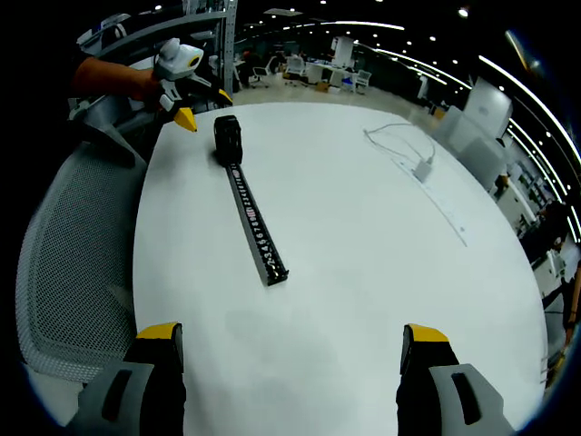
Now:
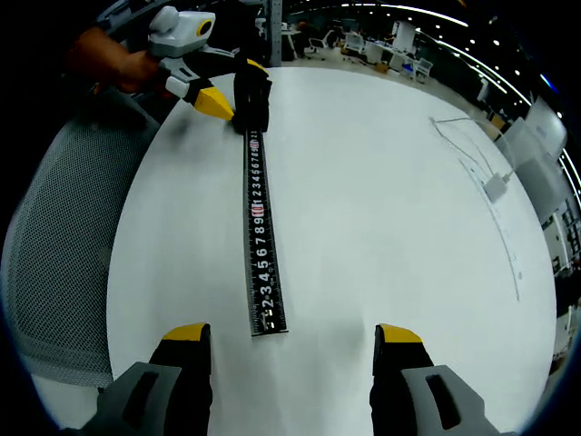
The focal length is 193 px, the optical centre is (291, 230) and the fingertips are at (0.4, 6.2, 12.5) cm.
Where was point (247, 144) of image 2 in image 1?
[231, 174]
